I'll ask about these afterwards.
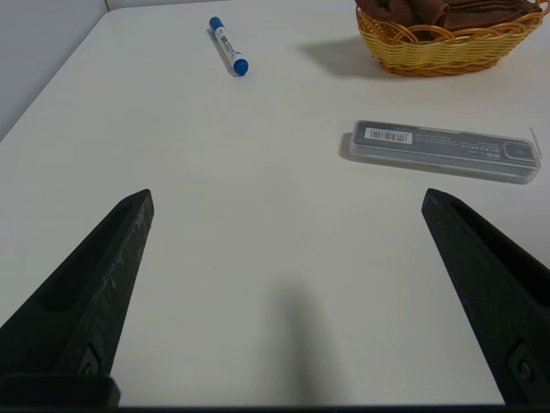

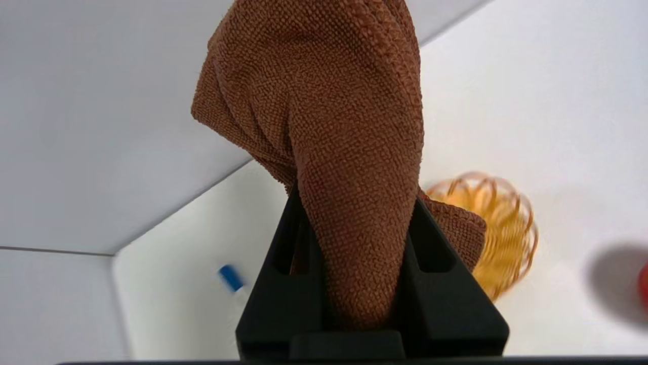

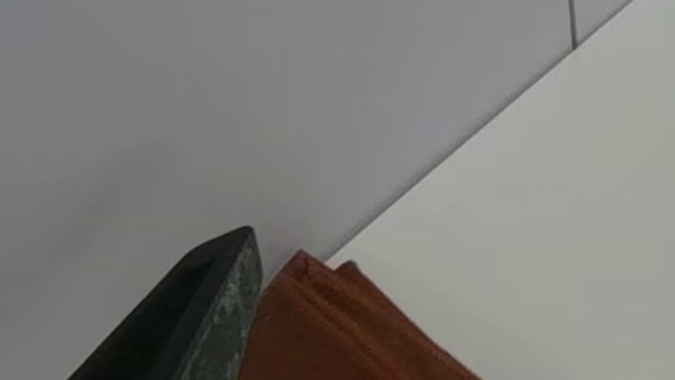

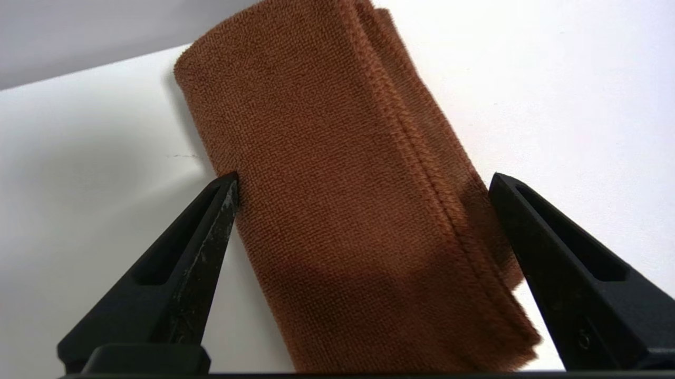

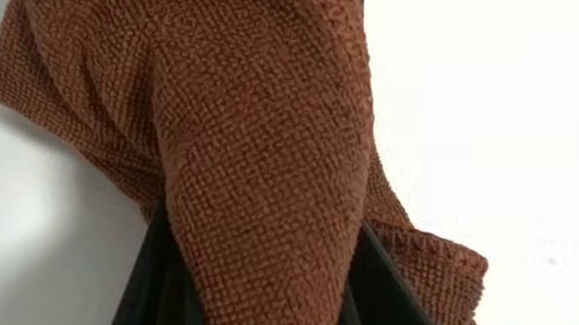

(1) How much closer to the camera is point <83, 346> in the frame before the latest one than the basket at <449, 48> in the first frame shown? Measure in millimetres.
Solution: 282 millimetres.
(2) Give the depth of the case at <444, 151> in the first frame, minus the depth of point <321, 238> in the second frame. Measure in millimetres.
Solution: 193 millimetres.
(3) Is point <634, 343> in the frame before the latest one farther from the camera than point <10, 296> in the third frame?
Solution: No.
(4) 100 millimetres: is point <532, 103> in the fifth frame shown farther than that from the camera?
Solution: Yes.
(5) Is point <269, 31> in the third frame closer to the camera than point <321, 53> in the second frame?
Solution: No.
